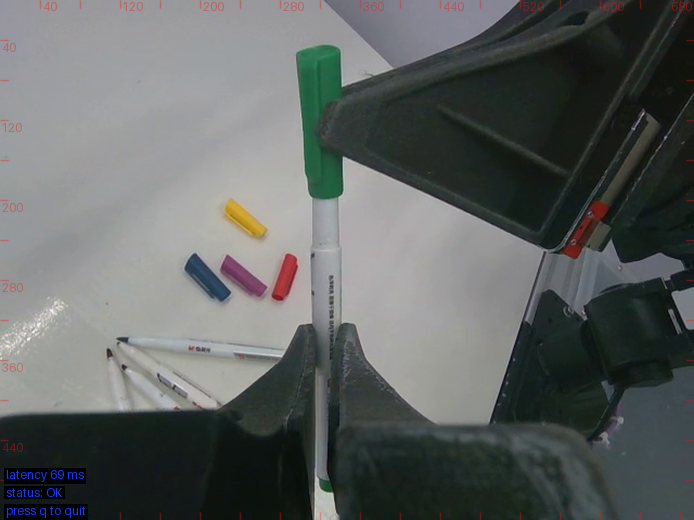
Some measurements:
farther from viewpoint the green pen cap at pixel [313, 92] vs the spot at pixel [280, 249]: The spot at pixel [280, 249]
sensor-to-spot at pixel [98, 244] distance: 29.9 centimetres
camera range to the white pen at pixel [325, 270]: 13.3 centimetres
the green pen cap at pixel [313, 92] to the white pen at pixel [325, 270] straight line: 5.2 centimetres
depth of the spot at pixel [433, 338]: 41.8 centimetres
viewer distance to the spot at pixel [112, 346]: 27.5 centimetres
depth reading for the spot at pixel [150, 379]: 27.6 centimetres
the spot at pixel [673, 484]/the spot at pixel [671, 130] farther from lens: The spot at pixel [673, 484]
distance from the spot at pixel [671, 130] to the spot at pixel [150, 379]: 29.9 centimetres
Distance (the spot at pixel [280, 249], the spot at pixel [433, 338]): 17.4 centimetres
